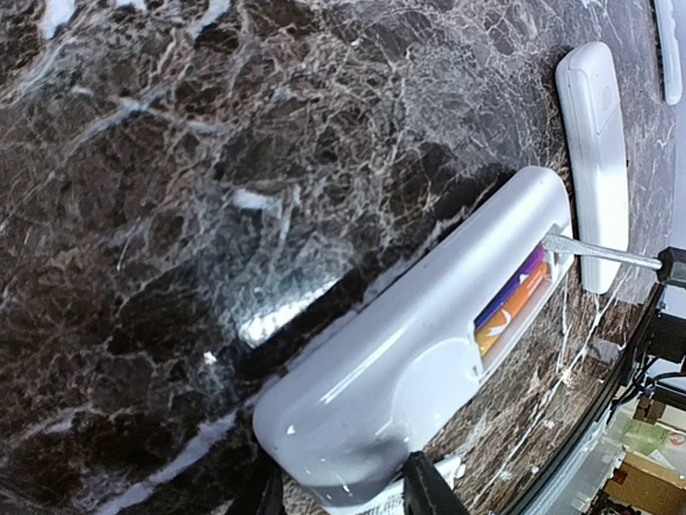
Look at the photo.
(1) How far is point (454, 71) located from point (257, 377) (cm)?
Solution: 10 centimeters.
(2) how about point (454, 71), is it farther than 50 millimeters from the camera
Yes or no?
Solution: Yes.
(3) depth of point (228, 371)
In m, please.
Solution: 0.08 meters.
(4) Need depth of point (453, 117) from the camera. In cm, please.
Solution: 11 centimeters.
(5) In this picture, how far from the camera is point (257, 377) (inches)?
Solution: 3 inches.
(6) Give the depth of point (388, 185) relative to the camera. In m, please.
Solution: 0.10 meters.
